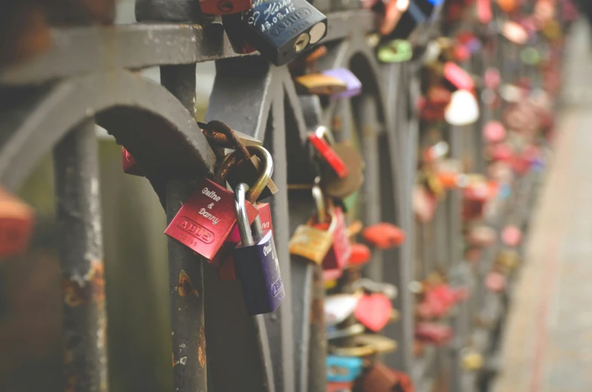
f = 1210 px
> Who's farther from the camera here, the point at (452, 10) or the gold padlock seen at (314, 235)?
the point at (452, 10)
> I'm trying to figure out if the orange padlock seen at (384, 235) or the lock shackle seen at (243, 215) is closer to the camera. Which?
the lock shackle
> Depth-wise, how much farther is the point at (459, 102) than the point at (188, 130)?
725 millimeters
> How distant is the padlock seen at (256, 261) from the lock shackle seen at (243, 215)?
29 millimeters
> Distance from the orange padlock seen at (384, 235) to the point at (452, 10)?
455 millimeters
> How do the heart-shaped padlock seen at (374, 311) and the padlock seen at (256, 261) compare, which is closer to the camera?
the padlock
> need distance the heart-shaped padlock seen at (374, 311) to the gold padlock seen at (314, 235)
221 millimeters
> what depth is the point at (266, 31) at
738 millimeters
